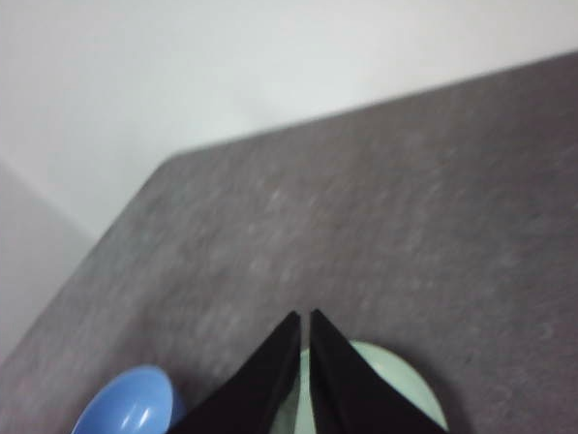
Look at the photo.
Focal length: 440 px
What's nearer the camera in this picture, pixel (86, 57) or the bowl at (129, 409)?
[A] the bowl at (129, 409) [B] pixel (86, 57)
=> [A] the bowl at (129, 409)
